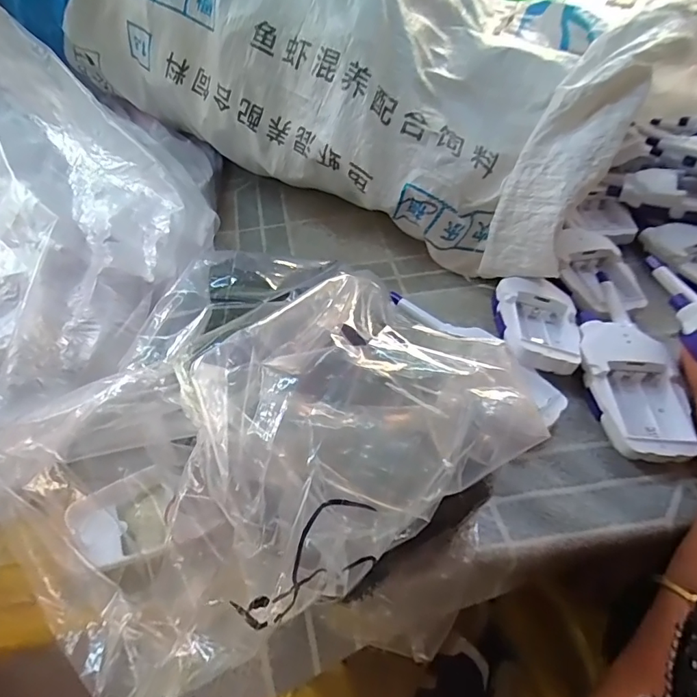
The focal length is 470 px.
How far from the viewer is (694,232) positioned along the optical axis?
18.22 inches

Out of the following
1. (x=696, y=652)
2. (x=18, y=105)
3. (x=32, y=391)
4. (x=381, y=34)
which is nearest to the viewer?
(x=696, y=652)

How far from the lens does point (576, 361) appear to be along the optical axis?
0.375 metres

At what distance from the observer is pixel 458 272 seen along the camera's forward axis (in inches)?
19.10

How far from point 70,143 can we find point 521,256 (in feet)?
1.509

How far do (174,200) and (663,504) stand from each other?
1.424ft

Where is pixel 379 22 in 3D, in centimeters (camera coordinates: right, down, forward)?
(2.9, -30.3, 40.3)

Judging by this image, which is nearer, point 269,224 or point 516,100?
point 516,100

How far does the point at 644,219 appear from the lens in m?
0.489

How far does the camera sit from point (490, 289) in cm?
46.6

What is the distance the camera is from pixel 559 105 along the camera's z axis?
14.96 inches

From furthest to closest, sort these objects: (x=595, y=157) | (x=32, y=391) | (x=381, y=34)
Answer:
(x=381, y=34), (x=595, y=157), (x=32, y=391)

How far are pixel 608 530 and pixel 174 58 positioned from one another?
1.849 feet

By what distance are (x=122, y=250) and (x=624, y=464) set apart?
1.360ft

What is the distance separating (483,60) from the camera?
0.438 meters

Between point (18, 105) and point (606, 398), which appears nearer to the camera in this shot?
point (606, 398)

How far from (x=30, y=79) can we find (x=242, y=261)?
365mm

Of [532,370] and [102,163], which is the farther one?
[102,163]

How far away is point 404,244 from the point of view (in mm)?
515

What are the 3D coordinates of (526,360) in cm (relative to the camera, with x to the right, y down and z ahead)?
(13.5, 0.6, 38.3)

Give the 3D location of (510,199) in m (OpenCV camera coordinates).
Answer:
(0.137, -0.130, 0.404)

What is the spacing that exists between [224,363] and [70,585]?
0.137 meters

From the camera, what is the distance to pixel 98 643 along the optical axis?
0.728 feet
